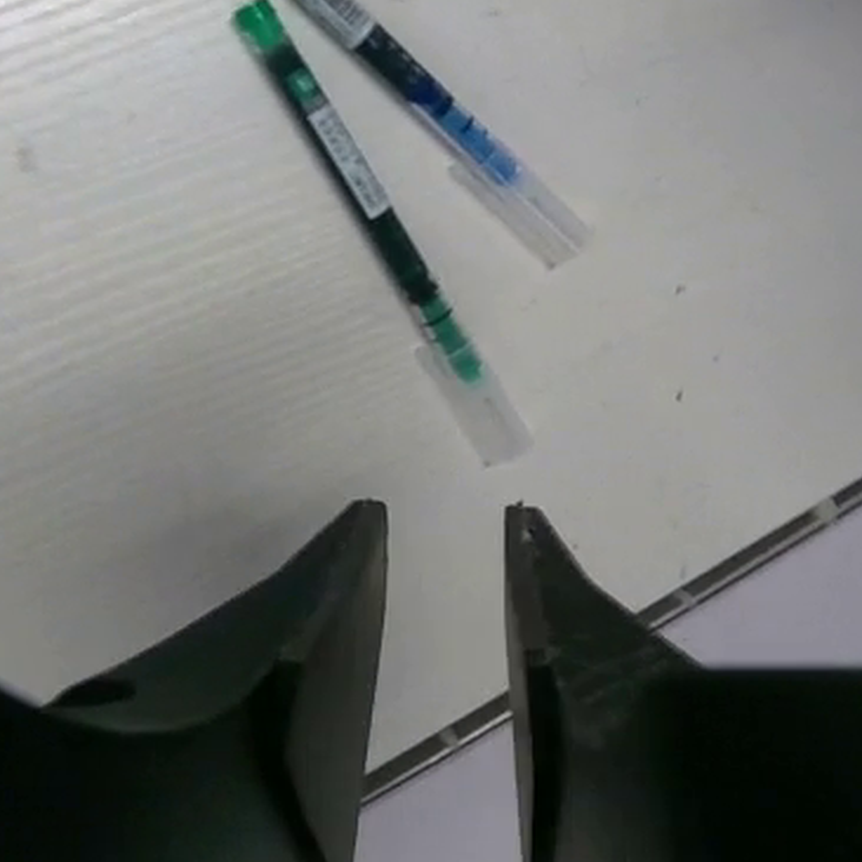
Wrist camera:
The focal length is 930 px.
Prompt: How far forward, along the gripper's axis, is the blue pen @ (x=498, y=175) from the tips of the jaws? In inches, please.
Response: Approximately 5 in.

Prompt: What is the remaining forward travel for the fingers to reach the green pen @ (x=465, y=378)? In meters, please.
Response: Approximately 0.10 m.

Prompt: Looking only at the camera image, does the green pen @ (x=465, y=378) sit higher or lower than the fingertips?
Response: Higher.

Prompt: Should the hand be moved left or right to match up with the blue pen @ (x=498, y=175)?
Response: Right.

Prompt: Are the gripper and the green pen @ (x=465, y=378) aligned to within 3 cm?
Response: No.

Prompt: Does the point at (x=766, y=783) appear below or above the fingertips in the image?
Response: Below.

